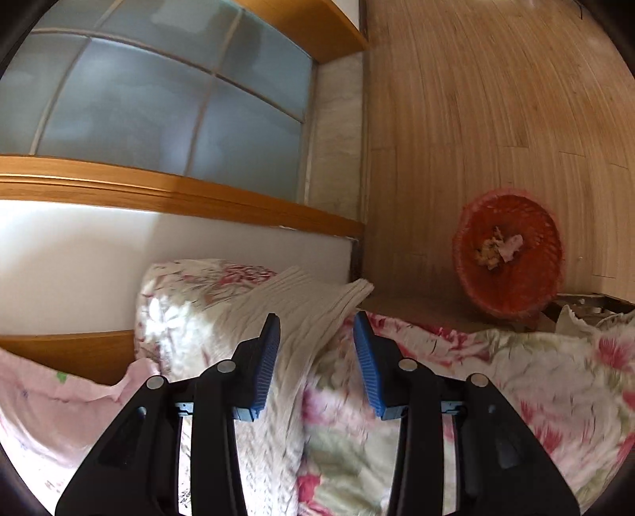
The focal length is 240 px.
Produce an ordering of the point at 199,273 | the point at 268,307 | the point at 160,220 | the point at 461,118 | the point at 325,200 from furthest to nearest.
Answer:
1. the point at 325,200
2. the point at 461,118
3. the point at 160,220
4. the point at 199,273
5. the point at 268,307

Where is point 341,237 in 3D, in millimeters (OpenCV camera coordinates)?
(79, -65, 756)

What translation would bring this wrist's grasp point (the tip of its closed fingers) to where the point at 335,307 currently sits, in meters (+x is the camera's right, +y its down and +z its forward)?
(0.010, -0.006, 0.016)

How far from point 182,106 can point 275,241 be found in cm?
51.5

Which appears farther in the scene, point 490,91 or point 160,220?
point 490,91

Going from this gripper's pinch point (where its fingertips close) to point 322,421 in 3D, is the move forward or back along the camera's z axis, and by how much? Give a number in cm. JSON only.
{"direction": "back", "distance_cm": 2.5}

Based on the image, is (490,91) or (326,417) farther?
(490,91)

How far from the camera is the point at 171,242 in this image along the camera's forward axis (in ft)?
1.105

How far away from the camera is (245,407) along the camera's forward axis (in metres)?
0.063

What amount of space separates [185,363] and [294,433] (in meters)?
0.151

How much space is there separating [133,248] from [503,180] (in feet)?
3.064

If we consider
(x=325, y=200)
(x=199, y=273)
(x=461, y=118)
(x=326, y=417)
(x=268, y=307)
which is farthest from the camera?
(x=325, y=200)

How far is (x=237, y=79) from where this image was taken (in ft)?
2.173

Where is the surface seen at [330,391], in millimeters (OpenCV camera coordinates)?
(7, 63, 103)

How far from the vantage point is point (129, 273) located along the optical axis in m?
0.283

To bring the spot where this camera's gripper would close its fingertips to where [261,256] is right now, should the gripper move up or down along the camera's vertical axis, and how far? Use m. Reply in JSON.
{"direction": "up", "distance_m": 0.040}

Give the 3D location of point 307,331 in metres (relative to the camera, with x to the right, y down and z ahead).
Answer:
(-0.005, 0.040, 0.128)

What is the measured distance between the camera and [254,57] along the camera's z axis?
68.7cm

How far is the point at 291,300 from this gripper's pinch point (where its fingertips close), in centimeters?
3.9

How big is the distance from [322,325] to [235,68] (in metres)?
0.923

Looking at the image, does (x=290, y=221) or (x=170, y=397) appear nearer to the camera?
(x=170, y=397)

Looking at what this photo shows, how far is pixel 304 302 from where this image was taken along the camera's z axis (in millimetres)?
157

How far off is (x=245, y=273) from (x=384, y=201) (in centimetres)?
71.4

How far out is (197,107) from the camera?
23.05 inches

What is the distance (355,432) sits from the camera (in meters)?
0.093

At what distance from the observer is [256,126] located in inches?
30.78

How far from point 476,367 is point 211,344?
18.1 cm
